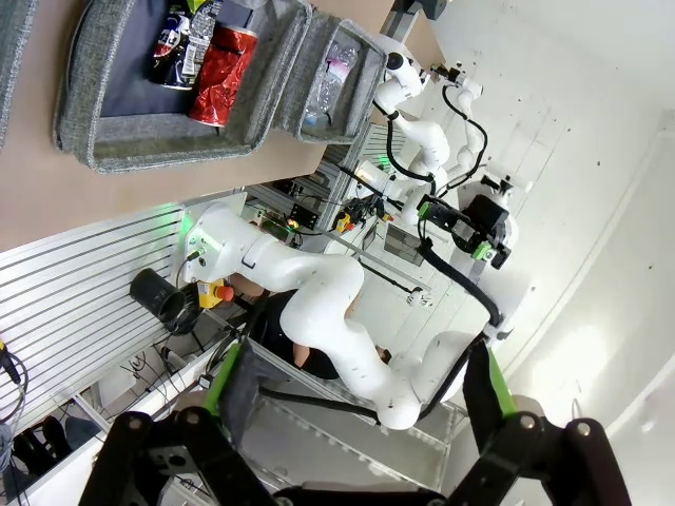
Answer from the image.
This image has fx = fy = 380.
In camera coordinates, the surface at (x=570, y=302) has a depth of 3224 mm.
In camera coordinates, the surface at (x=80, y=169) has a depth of 336 mm.
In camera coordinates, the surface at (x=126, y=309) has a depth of 763 mm.
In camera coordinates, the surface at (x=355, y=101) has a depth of 795 mm.
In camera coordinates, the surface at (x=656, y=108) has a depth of 2441 mm.
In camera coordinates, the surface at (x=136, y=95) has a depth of 350 mm.
